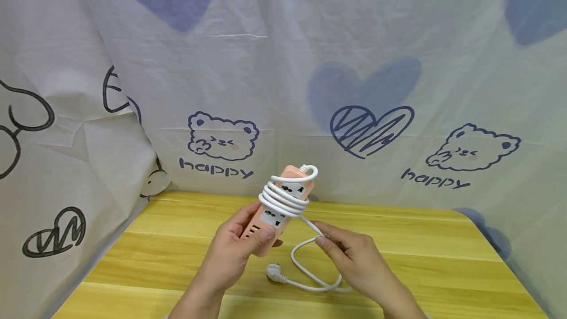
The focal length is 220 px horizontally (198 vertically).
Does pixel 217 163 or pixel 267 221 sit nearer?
pixel 267 221

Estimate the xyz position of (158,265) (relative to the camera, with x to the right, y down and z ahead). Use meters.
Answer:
(-0.298, 0.276, 0.523)

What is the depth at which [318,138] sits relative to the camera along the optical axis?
21.44 inches

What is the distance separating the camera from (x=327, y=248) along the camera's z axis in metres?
0.35

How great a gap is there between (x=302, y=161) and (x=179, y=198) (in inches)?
16.69

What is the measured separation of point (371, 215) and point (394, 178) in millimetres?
146

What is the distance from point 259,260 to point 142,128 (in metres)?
0.47

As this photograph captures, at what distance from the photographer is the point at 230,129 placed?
1.787ft

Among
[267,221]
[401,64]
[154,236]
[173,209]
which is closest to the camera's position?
[267,221]

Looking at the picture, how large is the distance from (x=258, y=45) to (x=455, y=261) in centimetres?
72.4

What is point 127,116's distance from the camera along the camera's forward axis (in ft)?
1.69

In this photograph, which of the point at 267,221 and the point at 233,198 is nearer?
the point at 267,221

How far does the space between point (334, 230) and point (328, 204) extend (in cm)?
37.0

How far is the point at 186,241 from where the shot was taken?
58.5cm

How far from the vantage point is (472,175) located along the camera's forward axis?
24.33 inches

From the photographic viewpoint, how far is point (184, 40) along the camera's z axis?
0.42 meters

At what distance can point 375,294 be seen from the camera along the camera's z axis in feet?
0.99

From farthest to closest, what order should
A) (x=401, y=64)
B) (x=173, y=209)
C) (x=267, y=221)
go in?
(x=173, y=209) → (x=401, y=64) → (x=267, y=221)

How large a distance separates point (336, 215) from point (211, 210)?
14.98 inches

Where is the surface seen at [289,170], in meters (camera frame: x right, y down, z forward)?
(0.006, 0.017, 0.316)

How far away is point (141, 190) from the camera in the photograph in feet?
2.14

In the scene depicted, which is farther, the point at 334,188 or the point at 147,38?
the point at 334,188

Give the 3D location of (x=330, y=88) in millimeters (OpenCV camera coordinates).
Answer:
(92, -159, 452)
